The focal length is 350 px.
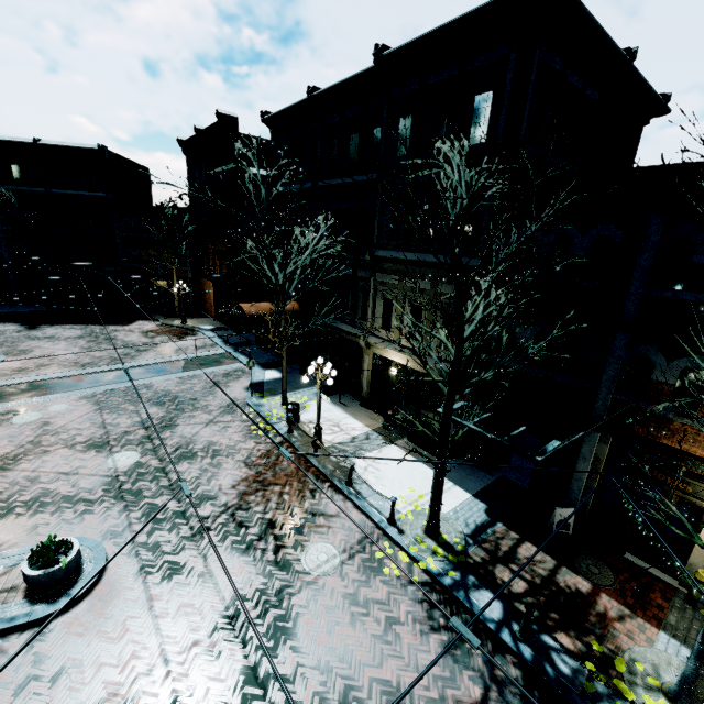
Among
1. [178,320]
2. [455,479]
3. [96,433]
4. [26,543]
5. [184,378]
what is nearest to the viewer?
[26,543]

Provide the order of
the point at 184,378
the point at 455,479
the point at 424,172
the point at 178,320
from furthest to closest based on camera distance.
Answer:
the point at 178,320, the point at 184,378, the point at 455,479, the point at 424,172

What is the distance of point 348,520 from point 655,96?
19903 mm

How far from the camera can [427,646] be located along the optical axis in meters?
7.34

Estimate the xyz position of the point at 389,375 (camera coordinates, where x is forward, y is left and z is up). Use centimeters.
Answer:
(1570, -169, -106)

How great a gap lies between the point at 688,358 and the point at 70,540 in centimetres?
1501

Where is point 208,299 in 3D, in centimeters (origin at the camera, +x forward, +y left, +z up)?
(3312, 1351, 492)

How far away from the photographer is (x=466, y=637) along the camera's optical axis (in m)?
2.72

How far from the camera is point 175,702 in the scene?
6.23m

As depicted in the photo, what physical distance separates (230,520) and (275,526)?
4.39 feet

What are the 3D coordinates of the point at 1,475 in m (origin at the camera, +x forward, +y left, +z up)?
(11.42, 11.37, -4.02)

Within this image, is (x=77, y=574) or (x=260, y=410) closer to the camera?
(x=77, y=574)

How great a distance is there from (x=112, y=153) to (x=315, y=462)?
36929 millimetres

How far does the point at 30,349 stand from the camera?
22.7 m

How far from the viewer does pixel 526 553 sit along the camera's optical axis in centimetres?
959

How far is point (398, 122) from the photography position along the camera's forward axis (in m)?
13.3

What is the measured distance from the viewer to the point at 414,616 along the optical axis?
7.91 metres

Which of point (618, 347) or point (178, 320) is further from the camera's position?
point (178, 320)

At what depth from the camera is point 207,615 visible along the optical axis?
302 inches

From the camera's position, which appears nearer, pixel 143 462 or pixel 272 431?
pixel 143 462

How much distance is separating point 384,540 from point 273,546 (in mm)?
3052

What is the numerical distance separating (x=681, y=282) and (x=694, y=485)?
4927 mm

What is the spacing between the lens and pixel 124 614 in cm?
759
